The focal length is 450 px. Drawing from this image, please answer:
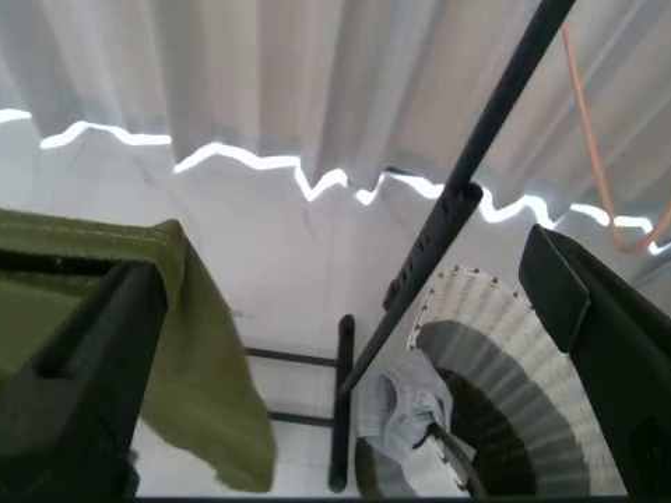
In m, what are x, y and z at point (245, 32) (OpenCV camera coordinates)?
(-0.222, -0.539, 1.101)

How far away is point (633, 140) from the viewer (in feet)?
4.144

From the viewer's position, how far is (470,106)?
1210mm

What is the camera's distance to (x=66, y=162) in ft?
4.339

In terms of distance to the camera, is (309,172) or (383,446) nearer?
(383,446)

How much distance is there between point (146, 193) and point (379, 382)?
1.019 m

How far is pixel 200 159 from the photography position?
1408 millimetres

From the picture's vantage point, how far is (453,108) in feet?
4.012

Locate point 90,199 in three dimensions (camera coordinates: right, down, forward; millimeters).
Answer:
(-705, -151, 1269)

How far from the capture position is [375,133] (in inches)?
49.29

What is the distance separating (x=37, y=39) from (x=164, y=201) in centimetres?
52.5

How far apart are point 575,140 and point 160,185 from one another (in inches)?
47.18

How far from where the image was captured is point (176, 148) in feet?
4.399

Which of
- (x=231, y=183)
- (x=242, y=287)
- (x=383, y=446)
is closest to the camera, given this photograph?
(x=383, y=446)

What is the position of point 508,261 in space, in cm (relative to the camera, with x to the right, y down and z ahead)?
(52.7, 3.1, 139.8)

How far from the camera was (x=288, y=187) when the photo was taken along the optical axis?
4.630ft

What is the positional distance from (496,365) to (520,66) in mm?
677

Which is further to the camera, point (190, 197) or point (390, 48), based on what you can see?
point (190, 197)

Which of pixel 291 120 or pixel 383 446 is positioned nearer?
pixel 383 446

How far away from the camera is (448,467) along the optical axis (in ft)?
1.920

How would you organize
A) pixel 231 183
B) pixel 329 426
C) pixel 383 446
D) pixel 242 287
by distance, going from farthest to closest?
pixel 231 183, pixel 242 287, pixel 329 426, pixel 383 446

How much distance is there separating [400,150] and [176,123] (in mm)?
666

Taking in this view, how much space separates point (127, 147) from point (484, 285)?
1154 mm
